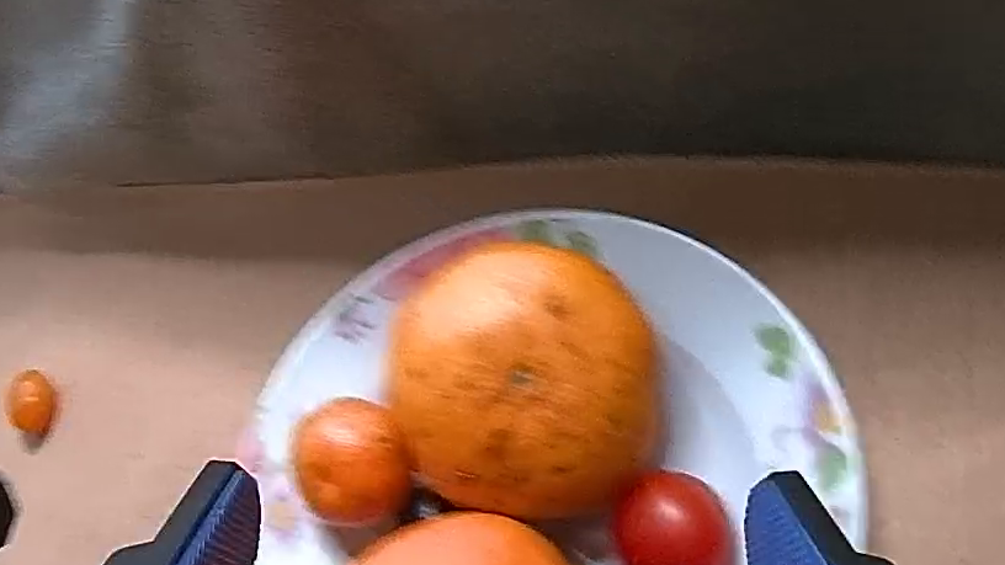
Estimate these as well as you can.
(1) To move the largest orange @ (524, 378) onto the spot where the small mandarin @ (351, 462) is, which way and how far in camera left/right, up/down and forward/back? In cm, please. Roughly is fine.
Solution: Left: 4 cm, down: 3 cm, forward: 2 cm
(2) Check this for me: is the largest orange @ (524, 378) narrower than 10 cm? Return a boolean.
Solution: True
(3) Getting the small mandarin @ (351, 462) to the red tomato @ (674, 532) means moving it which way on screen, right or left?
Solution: Right
